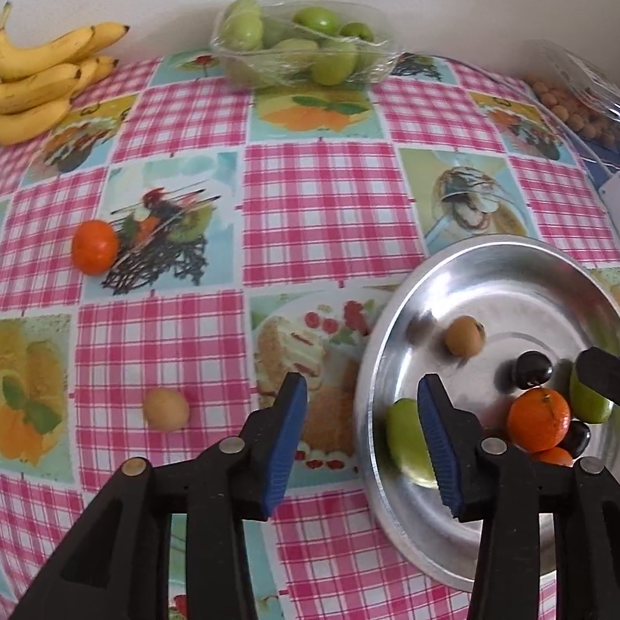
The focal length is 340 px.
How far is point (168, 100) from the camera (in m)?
0.261
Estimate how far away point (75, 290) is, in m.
0.176
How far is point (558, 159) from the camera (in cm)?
32.1
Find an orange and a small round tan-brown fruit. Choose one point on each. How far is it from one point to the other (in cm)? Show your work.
Orange: at (537, 422), depth ≈ 16.6 cm
Small round tan-brown fruit: at (464, 338), depth ≈ 19.6 cm
Offset across the image ≈ 6.3 cm
Depth offset = 19.6 − 16.6 = 3.0 cm
Straight-line distance = √(offset across the image² + depth offset²) = √(6.3² + 3.0²) = 7.0 cm
